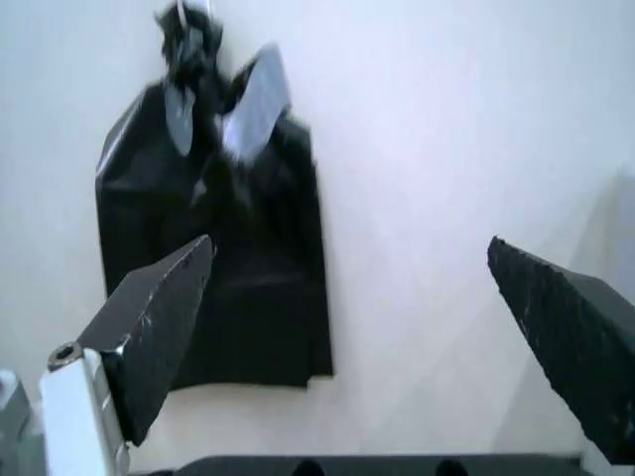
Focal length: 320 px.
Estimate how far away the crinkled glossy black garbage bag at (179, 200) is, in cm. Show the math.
Actual span ≈ 31.4 cm
Opposite edges: (98, 207), (317, 190)
Span in pixels = √((317 − 98)² + (207 − 190)²) = 220 px
Distance from the camera = focal length × actual span ÷ span in pixels = 320 × 31.4 ÷ 220 = 45.7 cm
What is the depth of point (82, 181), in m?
0.508
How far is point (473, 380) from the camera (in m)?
0.521
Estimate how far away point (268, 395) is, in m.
0.567
